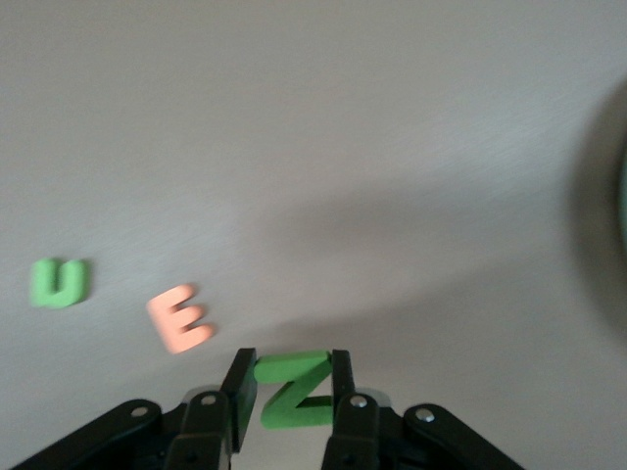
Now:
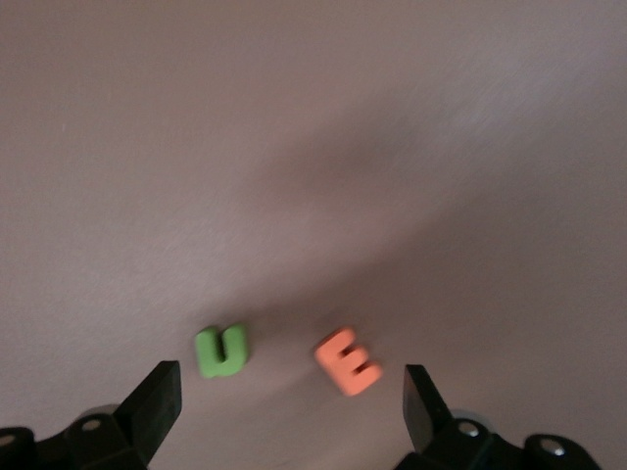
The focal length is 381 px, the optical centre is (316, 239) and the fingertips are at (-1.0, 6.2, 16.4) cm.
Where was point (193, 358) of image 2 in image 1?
[26, 283]
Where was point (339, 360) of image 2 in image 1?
[168, 315]
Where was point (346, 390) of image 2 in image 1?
[170, 346]
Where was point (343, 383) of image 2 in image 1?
[168, 338]
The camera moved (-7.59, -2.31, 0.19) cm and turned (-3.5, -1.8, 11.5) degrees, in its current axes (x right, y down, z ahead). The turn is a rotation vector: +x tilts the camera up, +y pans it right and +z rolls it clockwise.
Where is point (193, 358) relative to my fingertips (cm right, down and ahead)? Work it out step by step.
Same point in image 1: (26, 283)
Lens distortion: small
Without the rotation = (26, 283) rotated by (3.5, 1.8, -11.5) degrees = (59, 313)
Disparity in x = 59 - 193 = -134 px
Pixels from centre = 59 - 316 = -257 px
Depth = (focal length * move right - pixels from centre * move ahead) / disparity = (381 * (-7.59) - (-257) * 0.19) / (-134) = (-2891.79 - (-48.83)) / (-134) = -2842.96 / (-134) = 21.2 cm
Right of the camera = (x - centre x) * depth / focal length = (193 - 316) * 21.2 / 381 = -6.8 cm
Down from the camera = (y - centre y) * depth / focal length = (358 - 239) * 21.2 / 381 = 6.6 cm
From the fingertips = (right, down, depth) - fingertips = (-6.8, 6.6, 21.2) - (-1.0, 6.2, 16.4) = (-5.8, 0.4, 4.8) cm
Between the fingers? no
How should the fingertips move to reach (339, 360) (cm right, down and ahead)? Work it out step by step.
Same point in image 1: (168, 315)
Lens distortion: small
Without the rotation = (168, 315) rotated by (3.5, 1.8, -11.5) degrees = (199, 317)
Disparity in x = 199 - 339 = -140 px
Pixels from centre = 199 - 316 = -117 px
Depth = (focal length * move right - pixels from centre * move ahead) / disparity = (381 * (-7.59) - (-117) * 0.19) / (-140) = (-2891.79 - (-22.23)) / (-140) = -2869.56 / (-140) = 20.5 cm
Right of the camera = (x - centre x) * depth / focal length = (339 - 316) * 20.5 / 381 = 1.2 cm
Down from the camera = (y - centre y) * depth / focal length = (360 - 239) * 20.5 / 381 = 6.5 cm
From the fingertips = (right, down, depth) - fingertips = (1.2, 6.5, 20.5) - (-1.0, 6.2, 16.4) = (2.2, 0.3, 4.1) cm
Between the fingers? no
